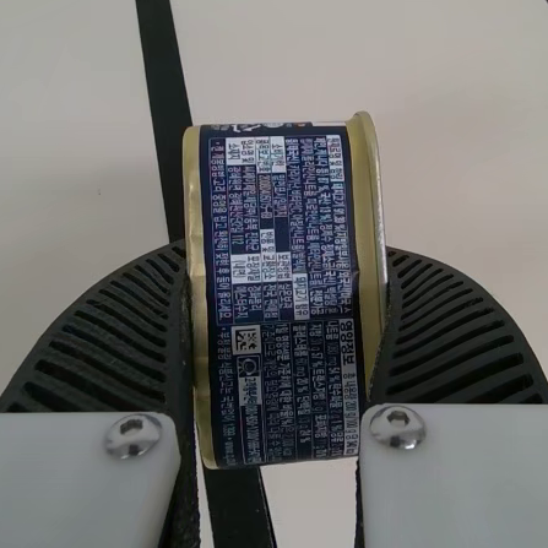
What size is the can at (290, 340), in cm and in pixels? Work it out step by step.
Actual span ≈ 7.8 cm
Opposite edges: (279, 124), (297, 460)
Apparent span = √((297 − 279)² + (460 − 124)²) = 336 px
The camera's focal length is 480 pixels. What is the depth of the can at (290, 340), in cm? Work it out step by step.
Depth = focal length × actual span / apparent span = 480 × 7.8 / 336 = 11.1 cm
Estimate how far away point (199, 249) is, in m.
0.110
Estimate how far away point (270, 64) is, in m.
0.336
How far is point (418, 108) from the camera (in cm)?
33.1
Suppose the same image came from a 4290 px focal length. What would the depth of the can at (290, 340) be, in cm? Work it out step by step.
Depth = focal length × actual span / apparent span = 4290 × 7.8 / 336 = 99.6 cm
